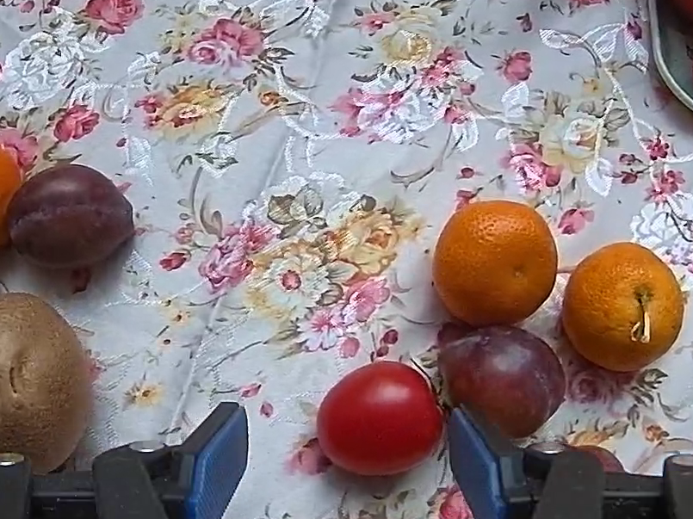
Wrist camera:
**Looking at this photo, which side of the brown kiwi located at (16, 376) holds the cherry tomato located at (380, 423), left or right?**
Right

**From the camera's view, is it untrue that the cherry tomato located at (380, 423) is not to the left of the brown kiwi?**
No

**Rotate the picture 90 degrees anticlockwise: which edge, bottom or top, is the dark plum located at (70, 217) now closer to?**
Bottom

